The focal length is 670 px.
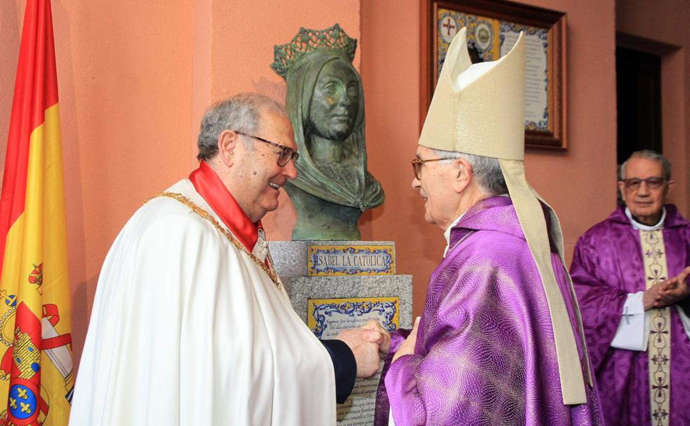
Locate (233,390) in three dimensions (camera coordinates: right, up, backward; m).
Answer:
(-0.29, -0.46, -1.75)

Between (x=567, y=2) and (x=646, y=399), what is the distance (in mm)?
2836

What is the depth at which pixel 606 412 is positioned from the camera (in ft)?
11.8

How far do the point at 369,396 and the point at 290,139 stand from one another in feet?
3.95

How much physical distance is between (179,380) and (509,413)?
0.85 meters

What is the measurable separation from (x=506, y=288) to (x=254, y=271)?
749 millimetres

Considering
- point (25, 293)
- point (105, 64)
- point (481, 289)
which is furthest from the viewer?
point (105, 64)

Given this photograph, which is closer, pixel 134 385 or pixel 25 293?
pixel 134 385

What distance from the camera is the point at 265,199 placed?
221cm

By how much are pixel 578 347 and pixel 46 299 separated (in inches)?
80.8

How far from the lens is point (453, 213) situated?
1.98 m

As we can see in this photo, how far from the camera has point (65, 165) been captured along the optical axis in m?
3.14

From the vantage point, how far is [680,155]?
5914mm

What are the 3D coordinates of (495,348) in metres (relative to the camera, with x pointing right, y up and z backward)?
(0.38, -0.34, -1.70)

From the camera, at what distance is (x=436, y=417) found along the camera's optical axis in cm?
166

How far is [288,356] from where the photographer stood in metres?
1.86

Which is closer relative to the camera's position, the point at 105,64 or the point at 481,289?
the point at 481,289

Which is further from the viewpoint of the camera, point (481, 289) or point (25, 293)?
point (25, 293)

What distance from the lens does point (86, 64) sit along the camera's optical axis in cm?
319

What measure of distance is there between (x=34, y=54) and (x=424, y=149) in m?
1.73

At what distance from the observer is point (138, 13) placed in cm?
334

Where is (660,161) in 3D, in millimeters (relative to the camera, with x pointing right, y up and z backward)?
(1824, 299, -3855)

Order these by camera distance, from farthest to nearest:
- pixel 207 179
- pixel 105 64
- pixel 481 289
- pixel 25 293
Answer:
1. pixel 105 64
2. pixel 25 293
3. pixel 207 179
4. pixel 481 289
